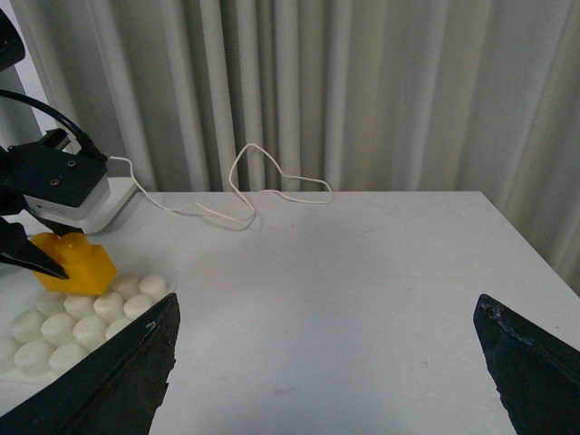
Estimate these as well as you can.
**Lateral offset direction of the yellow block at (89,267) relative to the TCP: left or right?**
Left

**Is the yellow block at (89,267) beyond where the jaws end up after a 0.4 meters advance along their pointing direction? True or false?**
False

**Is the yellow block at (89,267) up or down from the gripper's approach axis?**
Down

